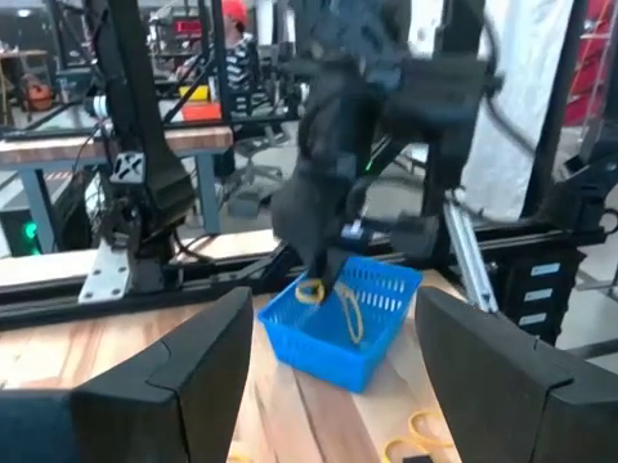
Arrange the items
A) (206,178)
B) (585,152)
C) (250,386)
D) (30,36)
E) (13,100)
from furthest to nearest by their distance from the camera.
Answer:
(13,100)
(30,36)
(206,178)
(585,152)
(250,386)

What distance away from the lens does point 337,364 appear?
0.363 m

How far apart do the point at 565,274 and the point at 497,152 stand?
231.9 centimetres

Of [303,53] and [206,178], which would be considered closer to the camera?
[303,53]

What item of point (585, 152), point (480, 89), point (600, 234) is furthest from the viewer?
point (600, 234)

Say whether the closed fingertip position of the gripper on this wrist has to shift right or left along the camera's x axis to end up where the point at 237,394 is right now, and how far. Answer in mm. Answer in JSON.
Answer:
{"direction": "left", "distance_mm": 23}

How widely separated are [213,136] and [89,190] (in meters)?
1.103

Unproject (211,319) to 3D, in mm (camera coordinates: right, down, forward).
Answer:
(-19, 18, 82)

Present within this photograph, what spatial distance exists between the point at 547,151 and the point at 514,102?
41.1cm

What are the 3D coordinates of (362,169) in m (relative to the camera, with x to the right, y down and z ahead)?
(0.042, -0.049, 0.332)

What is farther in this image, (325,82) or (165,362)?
(325,82)

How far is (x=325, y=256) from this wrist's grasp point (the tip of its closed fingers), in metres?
0.257

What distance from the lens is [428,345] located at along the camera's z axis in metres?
0.098

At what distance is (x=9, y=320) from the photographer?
45.2 centimetres

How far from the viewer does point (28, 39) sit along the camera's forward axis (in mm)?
4266

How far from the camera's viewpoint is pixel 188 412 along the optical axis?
6.0 cm

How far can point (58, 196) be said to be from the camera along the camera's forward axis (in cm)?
159.4

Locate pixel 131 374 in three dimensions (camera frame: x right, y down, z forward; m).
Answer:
(-0.026, 0.021, 0.061)

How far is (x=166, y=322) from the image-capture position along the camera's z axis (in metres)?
0.466

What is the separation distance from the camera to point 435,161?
50.6cm

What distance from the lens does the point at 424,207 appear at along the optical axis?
53.6 centimetres

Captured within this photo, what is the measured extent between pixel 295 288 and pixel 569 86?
2.376m

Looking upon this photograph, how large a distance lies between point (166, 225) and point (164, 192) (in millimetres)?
41

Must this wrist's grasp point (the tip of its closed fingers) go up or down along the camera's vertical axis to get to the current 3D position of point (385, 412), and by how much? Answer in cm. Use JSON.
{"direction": "down", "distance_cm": 13.3}

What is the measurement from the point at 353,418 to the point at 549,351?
0.306 meters

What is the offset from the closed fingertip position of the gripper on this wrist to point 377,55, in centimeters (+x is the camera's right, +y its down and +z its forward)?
(4.0, -14.3, 18.5)

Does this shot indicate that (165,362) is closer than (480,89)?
Yes
